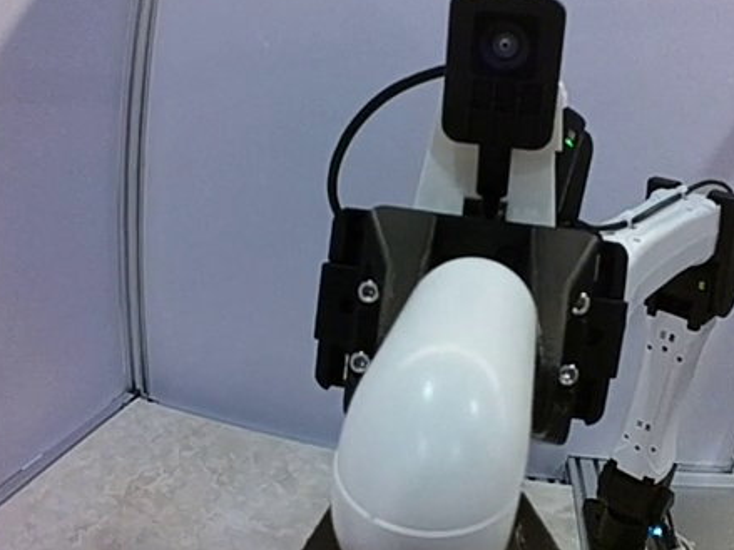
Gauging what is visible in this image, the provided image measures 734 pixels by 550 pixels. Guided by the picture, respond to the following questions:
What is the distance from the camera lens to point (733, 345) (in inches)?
28.22

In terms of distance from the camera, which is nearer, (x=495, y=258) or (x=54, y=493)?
(x=495, y=258)

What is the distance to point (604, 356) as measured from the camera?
17.1cm

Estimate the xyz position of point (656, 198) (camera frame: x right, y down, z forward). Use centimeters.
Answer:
(24.3, -6.2, 43.1)

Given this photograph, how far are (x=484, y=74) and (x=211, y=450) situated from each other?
2.465ft

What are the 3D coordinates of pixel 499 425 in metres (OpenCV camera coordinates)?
(0.016, 0.019, 0.069)

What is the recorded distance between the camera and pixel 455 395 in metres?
0.069

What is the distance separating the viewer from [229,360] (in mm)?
915

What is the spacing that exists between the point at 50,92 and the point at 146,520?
55.2 centimetres

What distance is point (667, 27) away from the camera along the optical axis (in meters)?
0.628

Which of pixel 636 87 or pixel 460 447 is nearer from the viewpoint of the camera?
pixel 460 447

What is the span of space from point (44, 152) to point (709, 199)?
76.9cm

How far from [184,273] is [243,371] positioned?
7.29 inches

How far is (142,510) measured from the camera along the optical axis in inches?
25.24

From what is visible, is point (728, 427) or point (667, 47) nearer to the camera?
point (667, 47)

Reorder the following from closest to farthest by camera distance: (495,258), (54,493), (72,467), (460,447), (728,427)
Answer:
(460,447) < (495,258) < (54,493) < (72,467) < (728,427)

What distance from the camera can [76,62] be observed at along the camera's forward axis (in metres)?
0.681

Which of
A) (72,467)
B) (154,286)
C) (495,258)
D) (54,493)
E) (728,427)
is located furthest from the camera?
(154,286)

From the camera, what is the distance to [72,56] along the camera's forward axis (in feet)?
2.198

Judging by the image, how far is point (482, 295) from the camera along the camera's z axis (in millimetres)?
89

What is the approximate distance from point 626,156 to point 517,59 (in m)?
0.614

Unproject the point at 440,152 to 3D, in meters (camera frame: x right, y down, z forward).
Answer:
(0.024, -0.041, 0.185)

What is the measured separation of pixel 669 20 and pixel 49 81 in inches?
32.60
